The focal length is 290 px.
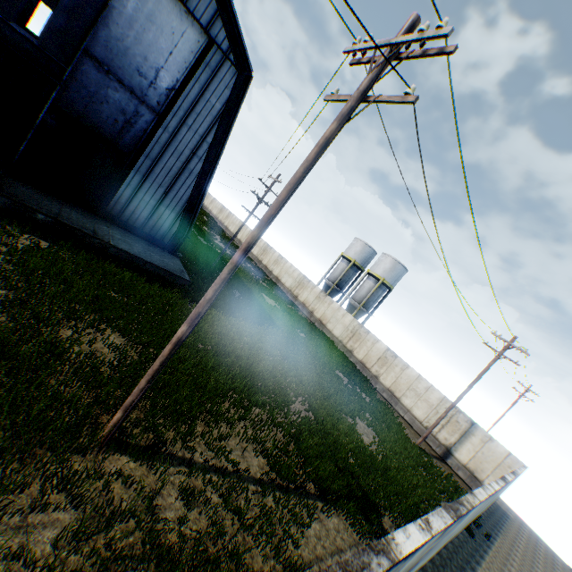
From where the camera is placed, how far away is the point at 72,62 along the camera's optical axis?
12.1 m

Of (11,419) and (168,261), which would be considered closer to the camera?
(11,419)

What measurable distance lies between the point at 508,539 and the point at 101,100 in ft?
105

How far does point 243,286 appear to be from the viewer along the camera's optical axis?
83.8 ft

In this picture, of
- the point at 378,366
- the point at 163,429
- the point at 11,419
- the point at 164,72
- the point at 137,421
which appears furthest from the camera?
the point at 378,366

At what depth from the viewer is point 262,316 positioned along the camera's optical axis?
819 inches

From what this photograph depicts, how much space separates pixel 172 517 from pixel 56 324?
18.5 feet

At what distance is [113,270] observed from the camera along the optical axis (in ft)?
39.9

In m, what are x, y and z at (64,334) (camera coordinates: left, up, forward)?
(6.02, -1.32, 7.78)

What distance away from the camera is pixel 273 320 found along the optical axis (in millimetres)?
21797

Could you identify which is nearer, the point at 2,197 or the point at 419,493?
the point at 2,197

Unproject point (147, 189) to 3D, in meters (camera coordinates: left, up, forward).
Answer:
(7.71, 5.38, 15.86)

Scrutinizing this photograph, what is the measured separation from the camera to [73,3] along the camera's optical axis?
11.3 m

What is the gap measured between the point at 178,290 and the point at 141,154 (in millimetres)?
7274

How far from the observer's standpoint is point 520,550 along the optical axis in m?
16.4

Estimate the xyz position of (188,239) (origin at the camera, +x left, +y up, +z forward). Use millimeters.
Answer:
(8849, 4162, 25859)

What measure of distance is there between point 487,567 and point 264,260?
38.5m

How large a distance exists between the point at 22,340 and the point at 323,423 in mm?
11345

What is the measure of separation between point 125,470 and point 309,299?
30730mm

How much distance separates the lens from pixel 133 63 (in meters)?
13.1

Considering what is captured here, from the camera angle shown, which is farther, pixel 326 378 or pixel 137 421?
pixel 326 378

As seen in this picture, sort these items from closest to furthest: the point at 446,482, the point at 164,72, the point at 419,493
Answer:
the point at 419,493
the point at 164,72
the point at 446,482

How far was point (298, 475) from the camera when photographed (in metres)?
9.21
